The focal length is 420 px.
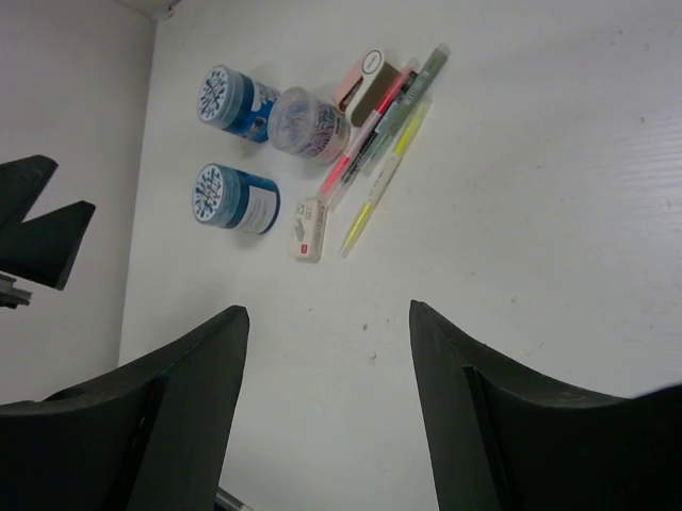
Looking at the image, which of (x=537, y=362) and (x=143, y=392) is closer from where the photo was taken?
(x=143, y=392)

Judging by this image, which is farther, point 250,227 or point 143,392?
point 250,227

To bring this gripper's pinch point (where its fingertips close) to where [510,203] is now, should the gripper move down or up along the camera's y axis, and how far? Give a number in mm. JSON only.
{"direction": "up", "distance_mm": 57}

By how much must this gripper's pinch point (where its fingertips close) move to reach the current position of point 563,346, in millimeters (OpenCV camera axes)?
(140, 35, 107)

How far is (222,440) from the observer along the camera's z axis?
0.117 m

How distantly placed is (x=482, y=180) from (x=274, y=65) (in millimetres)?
311

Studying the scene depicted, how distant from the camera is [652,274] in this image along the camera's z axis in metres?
0.230

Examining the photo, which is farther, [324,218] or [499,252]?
[324,218]

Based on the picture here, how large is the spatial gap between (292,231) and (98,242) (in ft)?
1.599

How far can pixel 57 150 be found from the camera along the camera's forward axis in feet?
2.253

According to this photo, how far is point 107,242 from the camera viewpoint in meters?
0.731

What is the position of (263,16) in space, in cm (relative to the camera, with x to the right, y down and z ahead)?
(-9.9, -30.1, 51.9)

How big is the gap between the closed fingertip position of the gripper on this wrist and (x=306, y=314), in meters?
0.267

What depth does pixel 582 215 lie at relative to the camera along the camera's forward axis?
25.7cm

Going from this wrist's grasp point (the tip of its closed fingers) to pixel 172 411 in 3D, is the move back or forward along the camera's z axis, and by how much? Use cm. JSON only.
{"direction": "back", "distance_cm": 6.5}

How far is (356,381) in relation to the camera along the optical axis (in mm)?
362

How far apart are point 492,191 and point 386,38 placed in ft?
0.604

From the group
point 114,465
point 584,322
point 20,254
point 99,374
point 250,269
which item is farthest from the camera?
point 99,374

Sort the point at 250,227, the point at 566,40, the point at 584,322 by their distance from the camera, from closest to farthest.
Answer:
1. the point at 584,322
2. the point at 566,40
3. the point at 250,227

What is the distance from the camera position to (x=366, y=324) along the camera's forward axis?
1.186ft

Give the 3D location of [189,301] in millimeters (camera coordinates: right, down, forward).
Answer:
(-208, 58, 568)

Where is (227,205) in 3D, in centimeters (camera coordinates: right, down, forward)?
(-11.4, -5.2, 41.4)

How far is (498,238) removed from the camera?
0.956ft

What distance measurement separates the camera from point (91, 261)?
717 mm

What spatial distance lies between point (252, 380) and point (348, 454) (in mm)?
148

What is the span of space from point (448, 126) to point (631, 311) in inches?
7.13

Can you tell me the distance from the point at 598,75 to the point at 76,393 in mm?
309
